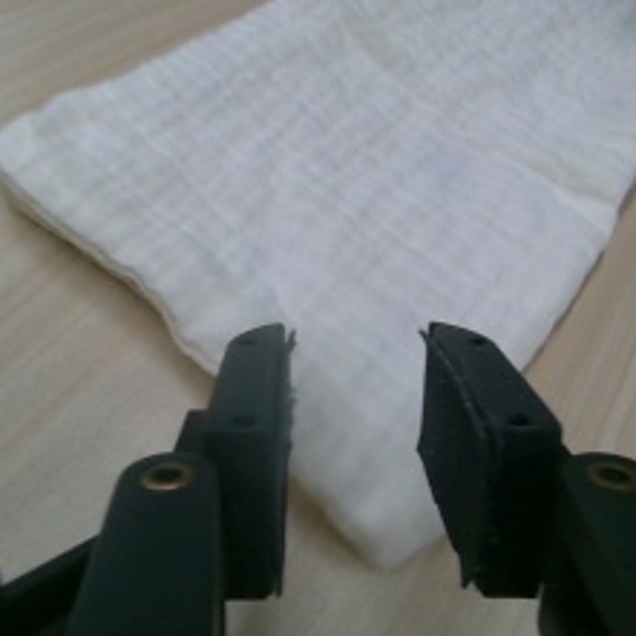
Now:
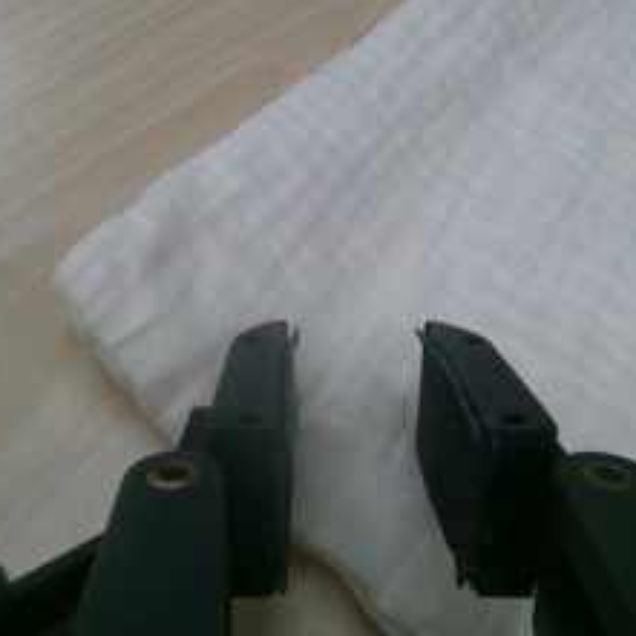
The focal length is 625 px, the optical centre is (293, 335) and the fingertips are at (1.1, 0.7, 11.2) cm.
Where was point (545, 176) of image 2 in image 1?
[361, 116]
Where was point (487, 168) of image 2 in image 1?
[322, 99]
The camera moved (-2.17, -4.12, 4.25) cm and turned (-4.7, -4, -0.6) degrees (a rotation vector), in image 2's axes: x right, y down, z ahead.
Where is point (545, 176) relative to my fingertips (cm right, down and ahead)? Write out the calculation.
Same point in image 1: (361, 116)
Lens distortion: small
Corrected for the turn = (361, 116) rotated by (4.7, 4, 0.6) degrees = (411, 55)
Disparity in x = 411 − 545 = -134 px
Pixels from centre = 411 − 293 = 118 px
Depth = (focal length × move right − pixels from centre × move ahead) ÷ disparity = (625 × (-2.17) − 118 × 4.25) ÷ (-134) = (-1356.25 − 501.5) ÷ (-134) = -1857.75 ÷ (-134) = 13.9 cm
Right of the camera = (x − centre x) × depth ÷ focal length = (545 − 293) × 13.9 ÷ 625 = 5.6 cm
Down from the camera = (y − centre y) × depth ÷ focal length = (176 − 335) × 13.9 ÷ 625 = -3.5 cm
Offset = (right, down, depth) − fingertips = (5.6, -3.5, 13.9) − (1.1, 0.7, 11.2) = (4.5, -4.2, 2.7) cm
Between the fingers? no
